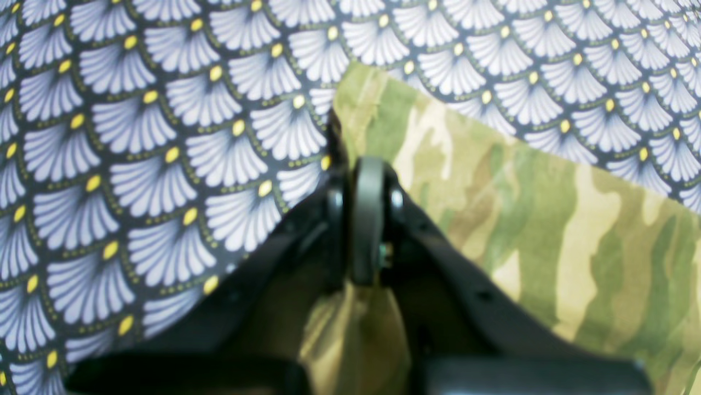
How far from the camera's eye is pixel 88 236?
0.108 m

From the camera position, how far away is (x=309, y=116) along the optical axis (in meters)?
0.125

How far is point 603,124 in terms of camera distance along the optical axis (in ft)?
0.459

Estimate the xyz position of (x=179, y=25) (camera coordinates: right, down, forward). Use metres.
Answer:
(-0.077, -0.076, 0.128)

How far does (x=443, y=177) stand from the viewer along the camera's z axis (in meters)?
0.116

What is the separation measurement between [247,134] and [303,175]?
29 mm

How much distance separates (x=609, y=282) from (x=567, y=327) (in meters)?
0.026

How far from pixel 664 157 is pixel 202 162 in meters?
0.210

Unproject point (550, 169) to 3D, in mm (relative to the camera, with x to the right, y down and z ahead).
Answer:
(81, -13, 123)

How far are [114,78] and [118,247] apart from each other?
69 mm

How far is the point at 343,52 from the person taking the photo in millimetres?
135

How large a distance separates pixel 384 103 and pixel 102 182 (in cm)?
11.3

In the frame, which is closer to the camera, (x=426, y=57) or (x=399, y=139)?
(x=399, y=139)

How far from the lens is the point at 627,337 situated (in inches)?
4.35

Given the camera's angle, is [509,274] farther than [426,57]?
No

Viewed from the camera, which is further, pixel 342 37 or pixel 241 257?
pixel 342 37

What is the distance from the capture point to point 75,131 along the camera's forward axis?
0.114 metres

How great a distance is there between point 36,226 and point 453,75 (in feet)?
0.588

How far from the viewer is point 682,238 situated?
0.127m

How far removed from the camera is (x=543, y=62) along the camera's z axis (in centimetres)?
14.5

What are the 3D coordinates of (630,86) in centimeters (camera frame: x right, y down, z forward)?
(13.8, -5.7, 14.7)
